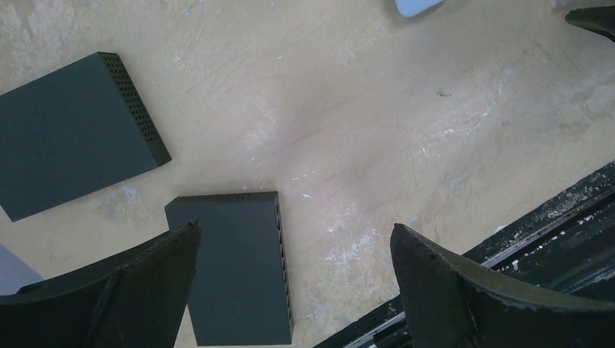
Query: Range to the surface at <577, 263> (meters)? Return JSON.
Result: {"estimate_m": 0.302}
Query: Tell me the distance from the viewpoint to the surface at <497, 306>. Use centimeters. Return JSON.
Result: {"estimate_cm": 6.5}
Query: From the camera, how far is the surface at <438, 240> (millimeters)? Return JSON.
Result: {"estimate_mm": 300}
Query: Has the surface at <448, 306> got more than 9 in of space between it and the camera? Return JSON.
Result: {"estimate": false}
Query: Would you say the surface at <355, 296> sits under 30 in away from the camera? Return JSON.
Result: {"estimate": true}
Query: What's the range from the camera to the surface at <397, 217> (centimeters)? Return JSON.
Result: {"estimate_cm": 29.5}
